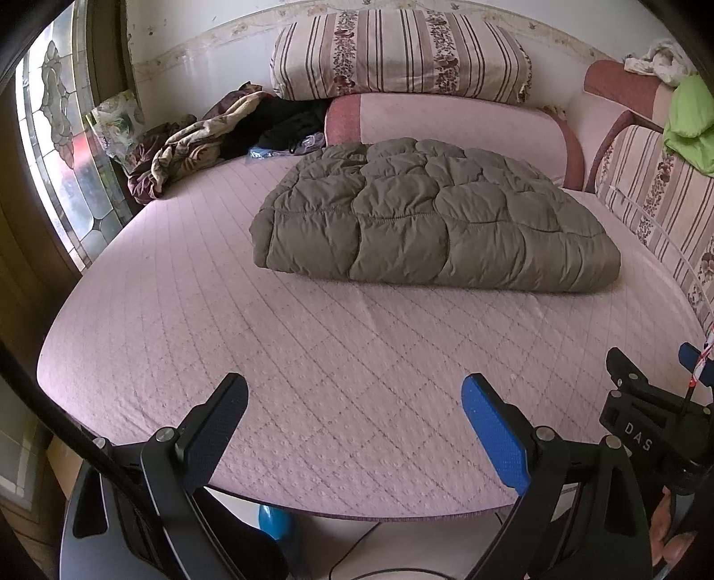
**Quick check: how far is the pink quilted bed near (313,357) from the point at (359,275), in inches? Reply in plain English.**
Straight-line distance, the pink quilted bed near (313,357) to the point at (359,275): 4.1 inches.

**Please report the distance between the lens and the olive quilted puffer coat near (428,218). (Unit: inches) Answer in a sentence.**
The camera sees the olive quilted puffer coat near (428,218) at a depth of 11.2 inches.

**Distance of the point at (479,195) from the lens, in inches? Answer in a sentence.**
In camera coordinates, the point at (479,195) has a depth of 11.9 inches.

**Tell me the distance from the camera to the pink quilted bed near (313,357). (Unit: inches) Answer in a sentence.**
The depth at the pink quilted bed near (313,357) is 10.4 inches.

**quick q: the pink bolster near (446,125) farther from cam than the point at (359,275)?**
yes

